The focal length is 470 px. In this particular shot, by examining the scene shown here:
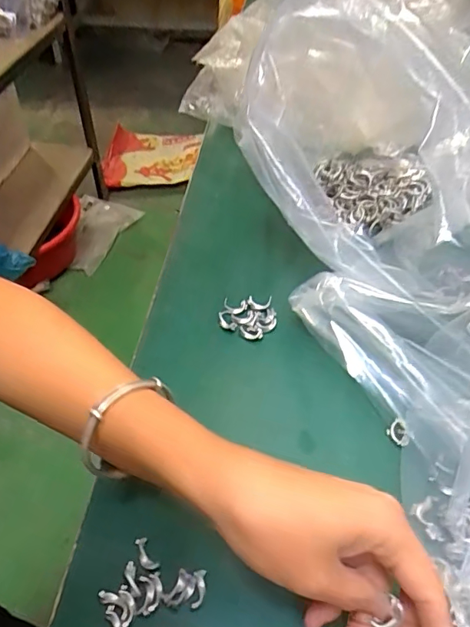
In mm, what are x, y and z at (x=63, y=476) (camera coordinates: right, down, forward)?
(-399, 379, 1036)

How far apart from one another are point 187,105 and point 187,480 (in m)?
0.512

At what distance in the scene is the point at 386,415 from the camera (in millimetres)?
326

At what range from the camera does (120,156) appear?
1940 millimetres

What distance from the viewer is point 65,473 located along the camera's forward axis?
1.038m

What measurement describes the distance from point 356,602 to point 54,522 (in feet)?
3.176

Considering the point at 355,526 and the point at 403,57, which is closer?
the point at 355,526

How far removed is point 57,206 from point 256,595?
1.498 m

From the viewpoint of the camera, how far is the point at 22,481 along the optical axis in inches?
40.61

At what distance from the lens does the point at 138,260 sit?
4.992ft

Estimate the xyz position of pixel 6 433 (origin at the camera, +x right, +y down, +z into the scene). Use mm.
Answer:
(-557, 294, 1086)

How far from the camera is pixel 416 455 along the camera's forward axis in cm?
31.4

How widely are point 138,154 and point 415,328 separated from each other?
1.772 m

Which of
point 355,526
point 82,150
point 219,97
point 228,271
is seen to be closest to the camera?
point 355,526

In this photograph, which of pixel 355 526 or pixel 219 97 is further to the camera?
pixel 219 97

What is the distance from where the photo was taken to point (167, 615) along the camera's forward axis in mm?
245

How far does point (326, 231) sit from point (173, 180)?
4.768ft

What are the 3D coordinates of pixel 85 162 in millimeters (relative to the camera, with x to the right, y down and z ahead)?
(-483, -478, 1550)

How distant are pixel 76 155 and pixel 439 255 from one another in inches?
58.76

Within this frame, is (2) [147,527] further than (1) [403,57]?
No

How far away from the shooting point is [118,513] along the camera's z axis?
0.264 m

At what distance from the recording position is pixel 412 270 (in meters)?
0.331

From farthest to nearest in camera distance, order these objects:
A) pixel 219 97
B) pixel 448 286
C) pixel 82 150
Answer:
1. pixel 82 150
2. pixel 219 97
3. pixel 448 286
